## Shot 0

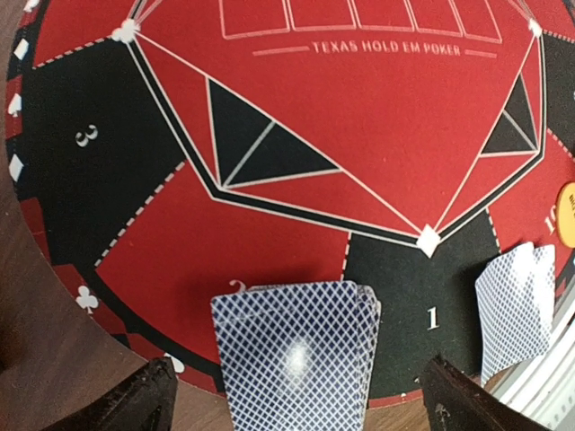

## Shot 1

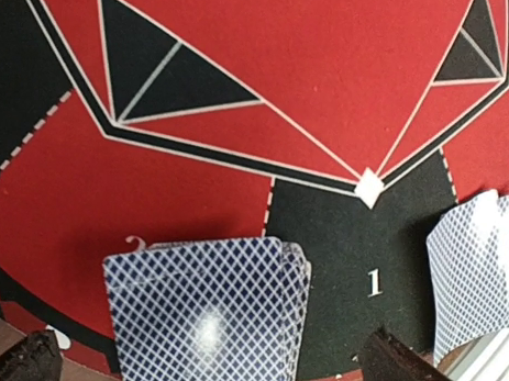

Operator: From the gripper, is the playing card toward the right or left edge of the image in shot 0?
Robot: Right
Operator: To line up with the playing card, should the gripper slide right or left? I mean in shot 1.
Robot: Right
